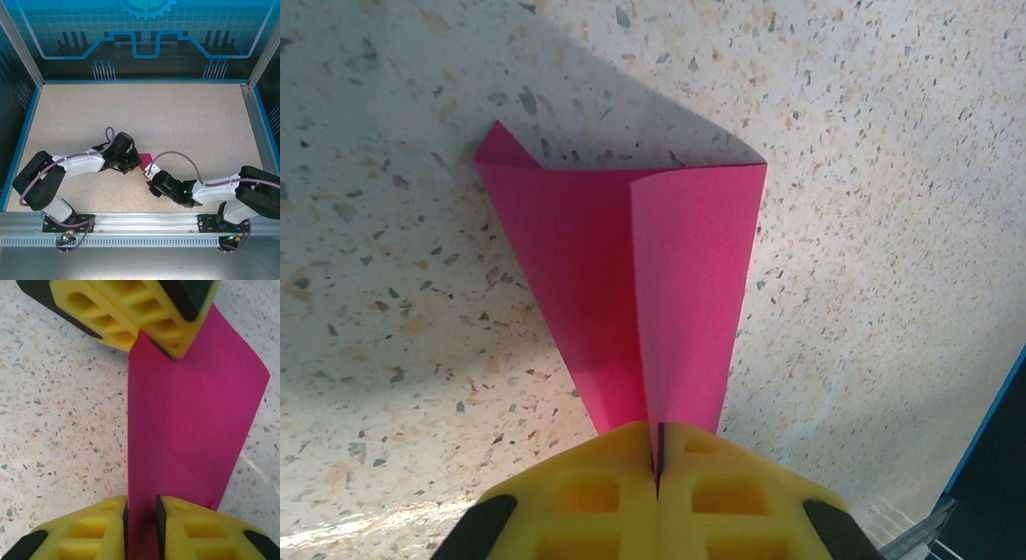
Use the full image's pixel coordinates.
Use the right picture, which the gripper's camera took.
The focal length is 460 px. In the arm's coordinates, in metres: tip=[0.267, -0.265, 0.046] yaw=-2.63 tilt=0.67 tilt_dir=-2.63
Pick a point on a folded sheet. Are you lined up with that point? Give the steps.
Folded sheet: pixel (631, 281)
Where the gripper would land if lowered straight down: (592, 379)
Gap right in the image ≈ 0.009 m
Gap up in the image ≈ 0.026 m
Image right, in the arm's axes = (cos(yaw), sin(yaw)) = (cos(-2.63), sin(-2.63)) = (-0.872, -0.490)
Image up, in the arm's axes = (-sin(yaw), cos(yaw)) = (0.490, -0.872)
Move = gap right × image right + gap up × image up = 0.009 × (-0.872, -0.490) + 0.026 × (0.490, -0.872) = (0.005, -0.027) m
Goal = tip + move = (0.267, -0.265) + (0.005, -0.027) = (0.272, -0.292) m
Distance to move = √(0.005² + (-0.027)²) = 0.027 m
Lined up (within 0.02 m)? 0.027 ≥ 0.02, so no
